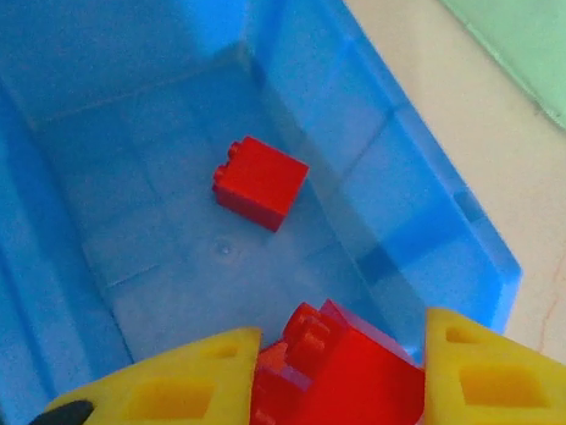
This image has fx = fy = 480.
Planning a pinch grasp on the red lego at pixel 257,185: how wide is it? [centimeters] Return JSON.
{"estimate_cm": 4.1}
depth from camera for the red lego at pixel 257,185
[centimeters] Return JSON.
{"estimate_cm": 25.1}
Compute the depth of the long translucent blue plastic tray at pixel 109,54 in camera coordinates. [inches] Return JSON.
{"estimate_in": 9.2}
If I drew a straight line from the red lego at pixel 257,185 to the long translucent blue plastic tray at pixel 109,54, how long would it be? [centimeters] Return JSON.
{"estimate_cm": 9.7}
